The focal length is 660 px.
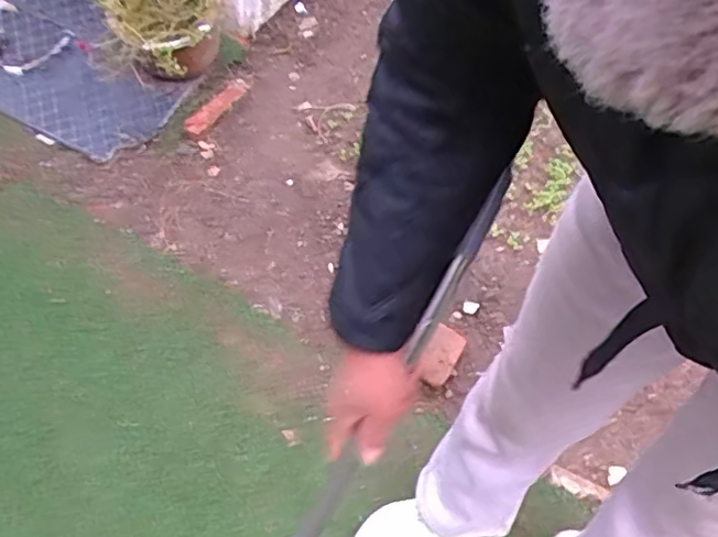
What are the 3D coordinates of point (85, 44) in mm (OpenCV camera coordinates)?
(-725, -594, 1749)

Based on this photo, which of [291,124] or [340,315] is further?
[291,124]

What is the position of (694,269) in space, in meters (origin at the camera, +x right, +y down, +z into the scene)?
(0.139, 0.000, 0.274)

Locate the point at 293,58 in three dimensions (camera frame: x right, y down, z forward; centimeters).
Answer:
(-19.1, -61.1, 192.2)

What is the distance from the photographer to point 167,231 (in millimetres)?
1489

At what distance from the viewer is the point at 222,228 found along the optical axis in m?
1.503

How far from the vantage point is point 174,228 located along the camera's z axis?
1.493 m

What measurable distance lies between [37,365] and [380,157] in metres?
1.069

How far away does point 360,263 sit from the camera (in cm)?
50.5

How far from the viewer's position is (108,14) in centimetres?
165.1

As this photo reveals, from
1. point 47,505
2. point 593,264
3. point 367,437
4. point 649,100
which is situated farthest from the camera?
point 47,505

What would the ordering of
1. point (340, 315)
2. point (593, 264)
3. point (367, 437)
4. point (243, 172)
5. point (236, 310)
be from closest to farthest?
1. point (340, 315)
2. point (367, 437)
3. point (593, 264)
4. point (236, 310)
5. point (243, 172)

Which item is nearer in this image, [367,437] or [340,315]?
[340,315]

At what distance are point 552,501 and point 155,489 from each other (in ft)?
2.363

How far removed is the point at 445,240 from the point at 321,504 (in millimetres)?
831

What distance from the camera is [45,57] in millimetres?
1824

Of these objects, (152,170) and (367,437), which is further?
(152,170)

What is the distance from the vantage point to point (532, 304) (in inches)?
27.61

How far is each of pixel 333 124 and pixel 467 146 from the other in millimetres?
1263

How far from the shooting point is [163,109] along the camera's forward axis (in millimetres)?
1729

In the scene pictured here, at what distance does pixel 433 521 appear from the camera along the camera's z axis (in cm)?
108.8

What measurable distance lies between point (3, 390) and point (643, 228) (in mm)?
1275

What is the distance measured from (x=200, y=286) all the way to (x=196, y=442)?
0.353m
